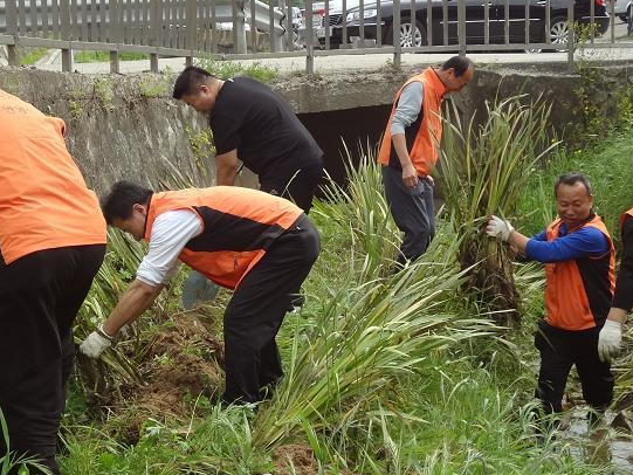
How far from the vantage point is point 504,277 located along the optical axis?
7871 millimetres

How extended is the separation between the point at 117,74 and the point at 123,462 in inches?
205

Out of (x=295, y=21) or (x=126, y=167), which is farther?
(x=295, y=21)

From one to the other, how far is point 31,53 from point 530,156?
4.74m

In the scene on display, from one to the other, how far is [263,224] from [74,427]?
3.82 feet

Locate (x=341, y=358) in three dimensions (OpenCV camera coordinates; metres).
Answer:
(0.11, 0.52, 5.53)

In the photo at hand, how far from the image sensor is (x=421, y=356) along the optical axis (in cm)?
613

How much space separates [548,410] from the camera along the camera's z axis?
22.8ft

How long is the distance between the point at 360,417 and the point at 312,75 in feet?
26.0

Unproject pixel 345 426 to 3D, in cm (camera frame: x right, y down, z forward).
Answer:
(12, 77, 521)

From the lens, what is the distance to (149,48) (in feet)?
34.0

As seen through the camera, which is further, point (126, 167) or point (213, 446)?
point (126, 167)

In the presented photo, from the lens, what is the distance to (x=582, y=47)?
13.1 metres

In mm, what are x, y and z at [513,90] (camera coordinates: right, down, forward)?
(2013, -1504, 13169)

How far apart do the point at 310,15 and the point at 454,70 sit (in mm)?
4923

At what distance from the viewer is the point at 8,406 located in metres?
4.41

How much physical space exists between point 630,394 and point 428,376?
212 centimetres

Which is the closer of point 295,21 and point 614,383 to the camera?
point 614,383

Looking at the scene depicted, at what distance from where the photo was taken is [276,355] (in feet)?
18.9

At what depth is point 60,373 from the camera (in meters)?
4.54

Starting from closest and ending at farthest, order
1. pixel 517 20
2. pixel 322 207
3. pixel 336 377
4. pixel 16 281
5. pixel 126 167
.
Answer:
pixel 16 281 < pixel 336 377 < pixel 126 167 < pixel 322 207 < pixel 517 20

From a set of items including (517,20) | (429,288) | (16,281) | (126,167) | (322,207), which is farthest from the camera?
(517,20)

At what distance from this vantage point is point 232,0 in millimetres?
13167
